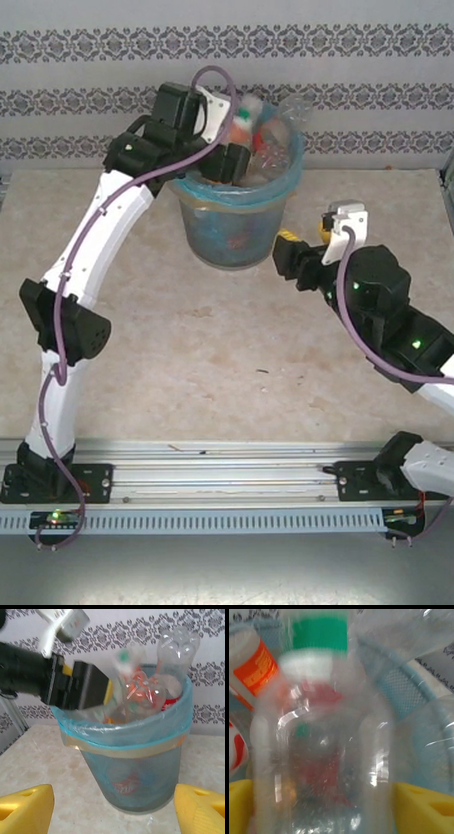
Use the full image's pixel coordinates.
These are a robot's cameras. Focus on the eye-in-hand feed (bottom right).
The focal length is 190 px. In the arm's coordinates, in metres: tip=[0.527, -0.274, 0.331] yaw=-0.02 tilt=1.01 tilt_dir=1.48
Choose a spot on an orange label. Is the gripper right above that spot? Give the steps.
Orange label: at (257, 670)
Where the gripper would land: (316, 799)
Gap right in the picture ≈ -0.057 m
Gap up in the picture ≈ 0.110 m
Picture right, in the arm's axes = (cos(yaw), sin(yaw)) = (cos(-0.02), sin(-0.02)) = (1.000, -0.020)
Picture up, in the arm's axes = (-sin(yaw), cos(yaw)) = (0.020, 1.000)
Move = gap right · picture right + gap up · picture up = -0.057 · (1.000, -0.020) + 0.110 · (0.020, 1.000) = (-0.055, 0.111) m
New position = tip + move = (0.527, -0.274) + (-0.055, 0.111) = (0.472, -0.163) m
Length of the move = √((-0.055)² + 0.111²) = 0.124 m
Lined up (within 0.02 m)? 0.124 ≥ 0.02, so no
